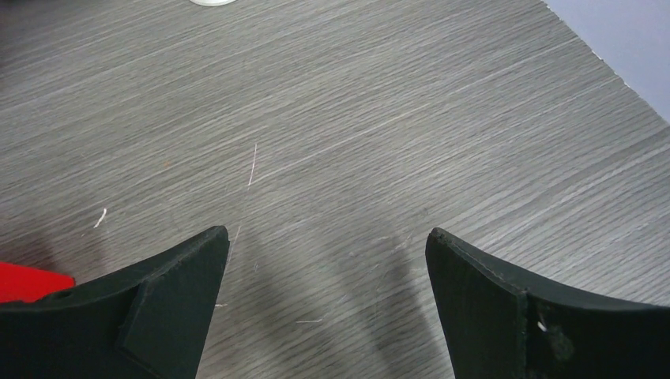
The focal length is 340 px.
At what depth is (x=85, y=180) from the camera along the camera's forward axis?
0.678 feet

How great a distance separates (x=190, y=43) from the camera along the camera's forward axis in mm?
246

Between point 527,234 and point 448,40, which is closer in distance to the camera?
point 527,234

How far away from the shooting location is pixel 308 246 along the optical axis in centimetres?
18.6

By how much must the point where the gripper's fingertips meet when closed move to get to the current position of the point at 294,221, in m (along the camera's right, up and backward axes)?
(-0.017, 0.002, -0.043)

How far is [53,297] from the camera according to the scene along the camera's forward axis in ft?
0.239

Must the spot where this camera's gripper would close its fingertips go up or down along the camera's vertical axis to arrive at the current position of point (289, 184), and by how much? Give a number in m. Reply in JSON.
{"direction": "up", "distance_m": 0.024}

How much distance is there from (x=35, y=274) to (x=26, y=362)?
13.0cm

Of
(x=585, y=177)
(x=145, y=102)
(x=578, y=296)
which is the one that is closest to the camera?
(x=578, y=296)

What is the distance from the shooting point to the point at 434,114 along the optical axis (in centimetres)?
21.5

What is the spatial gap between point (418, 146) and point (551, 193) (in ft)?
0.260

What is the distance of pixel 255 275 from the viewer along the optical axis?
181 mm

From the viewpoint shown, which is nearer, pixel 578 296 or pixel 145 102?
pixel 578 296

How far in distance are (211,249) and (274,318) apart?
0.062m

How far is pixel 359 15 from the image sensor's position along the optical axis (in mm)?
250

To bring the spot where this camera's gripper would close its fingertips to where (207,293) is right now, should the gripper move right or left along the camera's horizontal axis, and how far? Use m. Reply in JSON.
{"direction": "left", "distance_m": 0.043}

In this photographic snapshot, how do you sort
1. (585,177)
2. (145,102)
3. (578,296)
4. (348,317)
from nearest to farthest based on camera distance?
1. (578,296)
2. (348,317)
3. (585,177)
4. (145,102)

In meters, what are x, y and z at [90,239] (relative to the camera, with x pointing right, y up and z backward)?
(-0.137, -0.026, -0.192)

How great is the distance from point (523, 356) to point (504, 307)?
0.45 inches

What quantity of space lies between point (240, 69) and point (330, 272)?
0.499 feet

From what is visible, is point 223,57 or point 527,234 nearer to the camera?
point 527,234

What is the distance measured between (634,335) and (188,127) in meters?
0.226

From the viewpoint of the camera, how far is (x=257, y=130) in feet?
0.707

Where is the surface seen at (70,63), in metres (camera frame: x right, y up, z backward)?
(-0.187, 0.094, -0.243)

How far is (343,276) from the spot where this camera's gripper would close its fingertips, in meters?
0.041

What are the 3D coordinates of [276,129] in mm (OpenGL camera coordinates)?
(-34, 40, -215)

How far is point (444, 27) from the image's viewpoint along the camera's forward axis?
0.243 m
